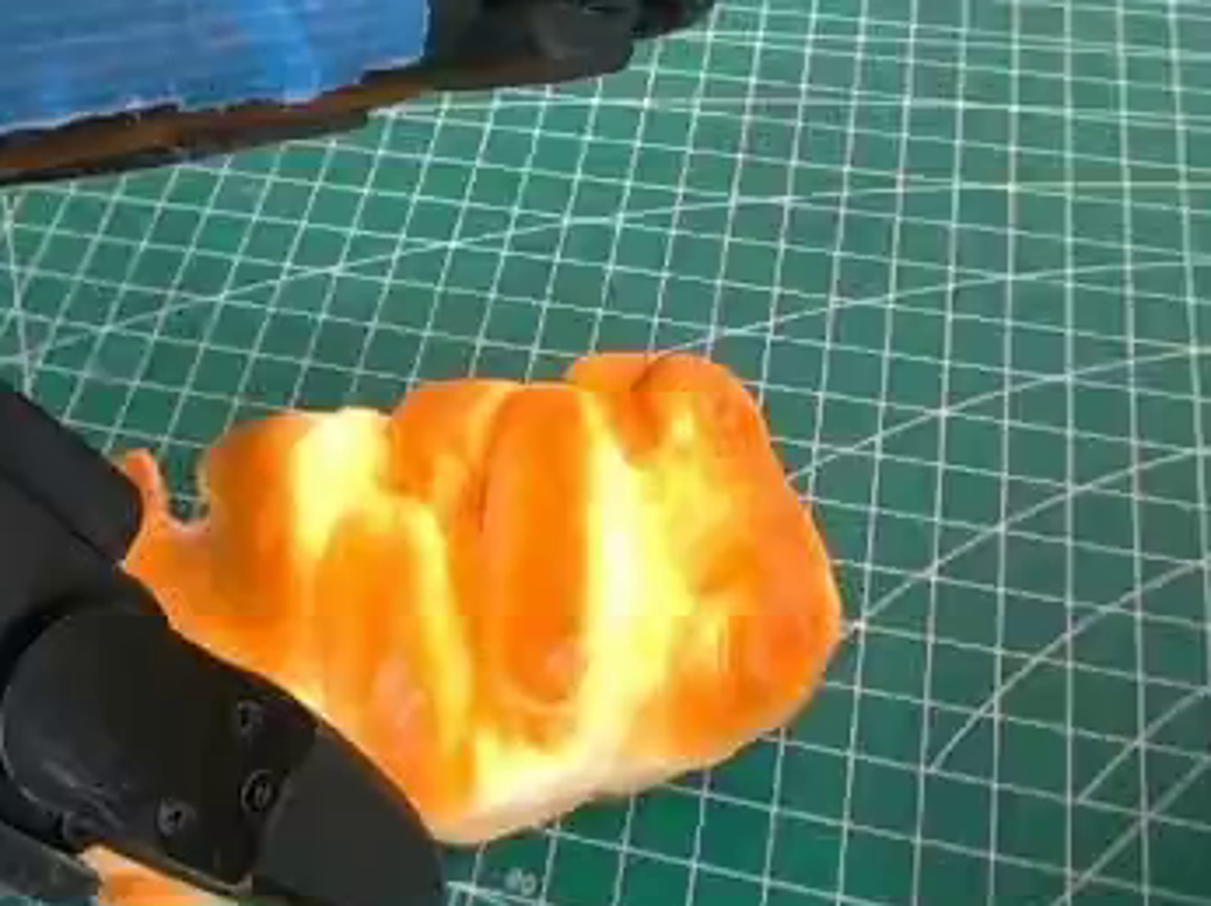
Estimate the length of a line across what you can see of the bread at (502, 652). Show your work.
Physical span ≈ 5.8 cm
Opposite edges: (430, 387), (548, 819)
Span in the image = √((548 − 430)² + (819 − 387)²) = 448 px
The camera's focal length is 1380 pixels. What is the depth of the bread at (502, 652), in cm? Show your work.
Distance from the camera = focal length × physical span ÷ span in the image = 1380 × 5.8 ÷ 448 = 17.9 cm
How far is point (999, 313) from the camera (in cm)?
23.4
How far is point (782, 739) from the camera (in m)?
0.197
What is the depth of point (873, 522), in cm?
21.5
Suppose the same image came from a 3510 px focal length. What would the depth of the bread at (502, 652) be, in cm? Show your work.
Distance from the camera = focal length × physical span ÷ span in the image = 3510 × 5.8 ÷ 448 = 45.4 cm
